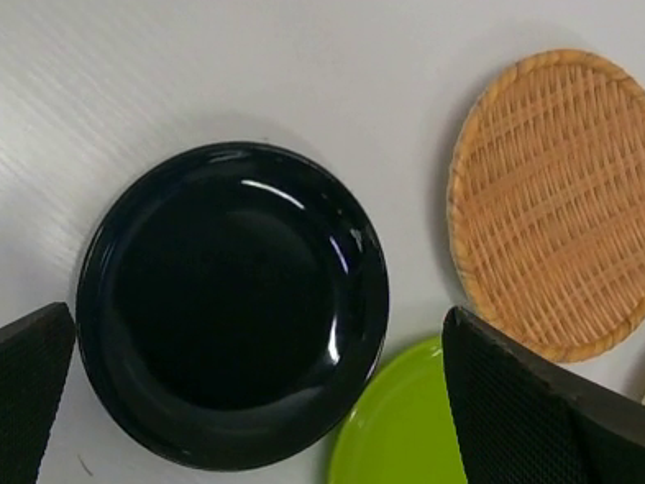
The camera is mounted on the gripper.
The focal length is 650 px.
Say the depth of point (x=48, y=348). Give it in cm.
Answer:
12.9 centimeters
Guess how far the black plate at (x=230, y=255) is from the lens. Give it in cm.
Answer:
29.7 centimeters
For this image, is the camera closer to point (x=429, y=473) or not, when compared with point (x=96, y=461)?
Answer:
No
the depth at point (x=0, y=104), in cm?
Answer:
25.7 centimeters
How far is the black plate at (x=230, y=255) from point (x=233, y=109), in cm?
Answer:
6.9 centimeters
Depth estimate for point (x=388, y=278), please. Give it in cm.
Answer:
32.3 centimeters
